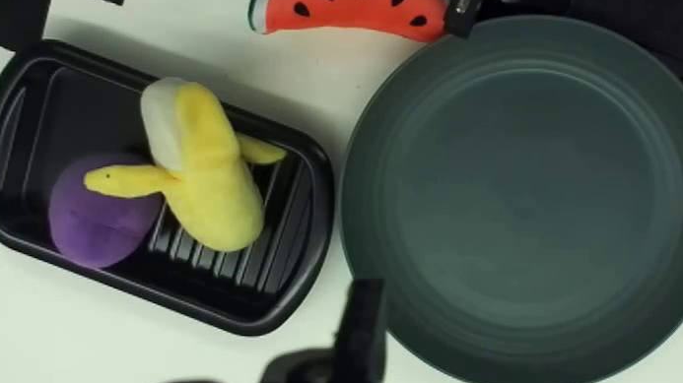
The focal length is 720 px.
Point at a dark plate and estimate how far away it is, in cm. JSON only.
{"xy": [532, 181], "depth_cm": 49.8}
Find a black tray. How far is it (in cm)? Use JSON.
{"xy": [63, 105], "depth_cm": 52.4}
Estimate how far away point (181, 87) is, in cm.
44.6
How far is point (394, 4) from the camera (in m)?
0.465
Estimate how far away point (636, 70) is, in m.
0.466
